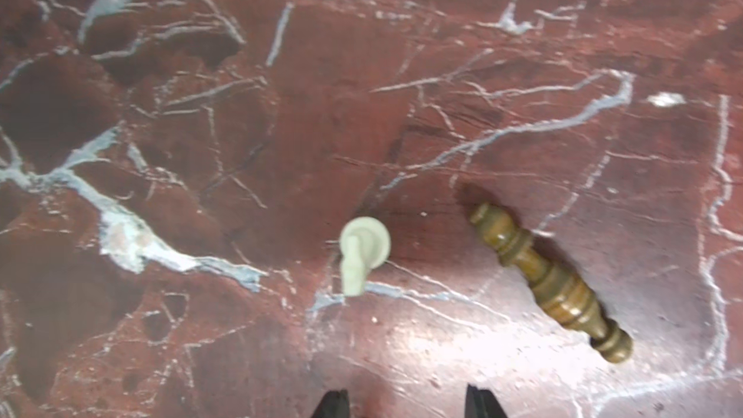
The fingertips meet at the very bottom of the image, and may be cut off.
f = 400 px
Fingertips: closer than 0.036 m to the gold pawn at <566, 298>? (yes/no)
No.

